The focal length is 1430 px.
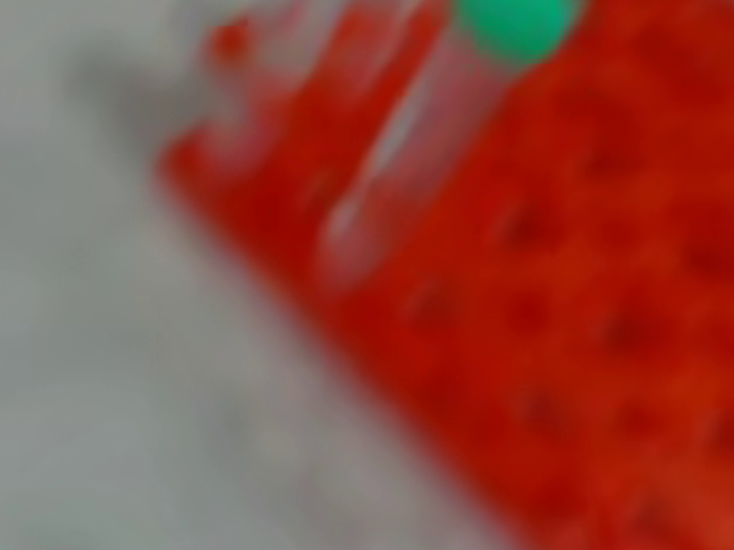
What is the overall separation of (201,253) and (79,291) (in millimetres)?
30

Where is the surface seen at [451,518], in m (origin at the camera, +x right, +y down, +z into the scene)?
(0.019, 0.054, 0.319)

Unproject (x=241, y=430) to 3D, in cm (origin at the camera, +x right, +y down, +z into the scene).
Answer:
(-2.7, 3.3, 30.7)

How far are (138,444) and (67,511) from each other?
20mm

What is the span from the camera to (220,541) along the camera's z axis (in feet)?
0.964

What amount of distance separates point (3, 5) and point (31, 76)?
0.065 feet

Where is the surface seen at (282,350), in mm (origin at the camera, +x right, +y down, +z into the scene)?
(-19, 17, 320)

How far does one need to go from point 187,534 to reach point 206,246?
6.7 centimetres

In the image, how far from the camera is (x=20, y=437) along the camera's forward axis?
0.287 metres

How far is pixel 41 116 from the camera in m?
0.324

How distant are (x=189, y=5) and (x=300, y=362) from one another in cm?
9.7

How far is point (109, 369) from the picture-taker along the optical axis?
301 mm

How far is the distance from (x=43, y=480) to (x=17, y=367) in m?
0.024

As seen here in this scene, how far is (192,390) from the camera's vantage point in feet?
1.005

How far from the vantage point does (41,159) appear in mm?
318

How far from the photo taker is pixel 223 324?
317mm

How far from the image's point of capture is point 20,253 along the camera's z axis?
1.000ft

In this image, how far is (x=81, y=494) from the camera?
0.286 meters
